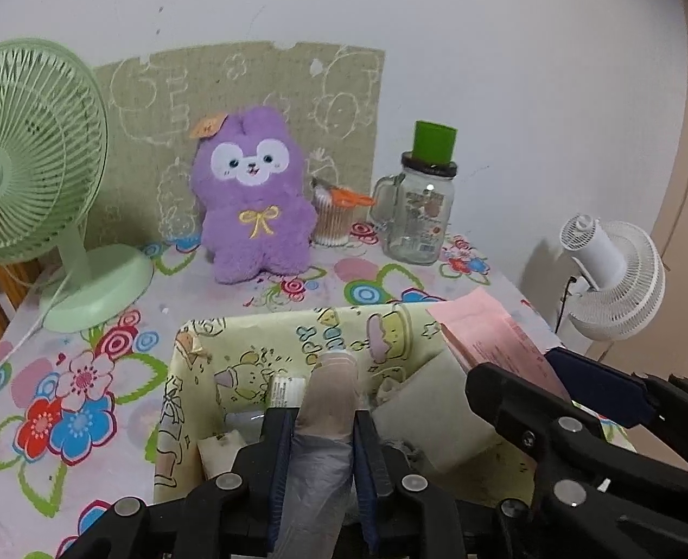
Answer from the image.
So which is further, the spot at [280, 139] or the spot at [283, 361]? The spot at [280, 139] is further.
Which of the two, the spot at [287, 375] or the spot at [46, 259], is further from the camera? The spot at [46, 259].
Estimate depth: the spot at [361, 78]. Round it. It's 41 centimetres away.
The spot at [280, 139] to the spot at [361, 78], how far? Round it. My estimate is 16 centimetres.
30 centimetres — is the spot at [381, 214] closer than that to the camera? Write 1 for yes and 0 for no. 0
